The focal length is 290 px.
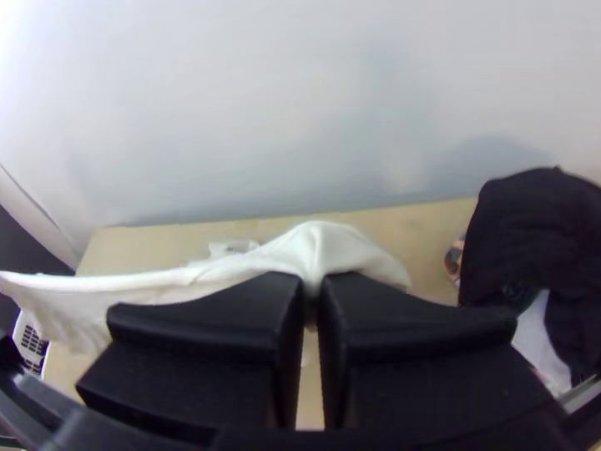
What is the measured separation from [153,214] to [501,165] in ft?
2.550

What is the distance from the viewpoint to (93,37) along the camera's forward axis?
0.293 meters

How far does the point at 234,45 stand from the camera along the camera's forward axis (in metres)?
0.321

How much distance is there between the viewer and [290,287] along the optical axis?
0.236 ft

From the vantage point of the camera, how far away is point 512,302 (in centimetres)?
18.1

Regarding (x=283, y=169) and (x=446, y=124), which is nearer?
(x=446, y=124)

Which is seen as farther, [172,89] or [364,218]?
[364,218]

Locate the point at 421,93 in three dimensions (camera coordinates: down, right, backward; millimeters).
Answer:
(-184, 171, -350)

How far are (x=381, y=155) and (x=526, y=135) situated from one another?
0.272 m

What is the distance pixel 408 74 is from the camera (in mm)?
329

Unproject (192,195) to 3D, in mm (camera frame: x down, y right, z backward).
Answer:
(-59, -232, -582)

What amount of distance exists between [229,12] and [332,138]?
24.7 centimetres

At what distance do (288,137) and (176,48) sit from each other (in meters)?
0.226

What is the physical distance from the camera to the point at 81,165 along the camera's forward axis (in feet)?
1.780

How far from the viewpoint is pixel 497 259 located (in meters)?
0.180

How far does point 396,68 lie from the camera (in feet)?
1.067

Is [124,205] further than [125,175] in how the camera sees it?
Yes

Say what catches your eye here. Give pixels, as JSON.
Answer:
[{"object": "t-shirt", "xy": [155, 280]}]
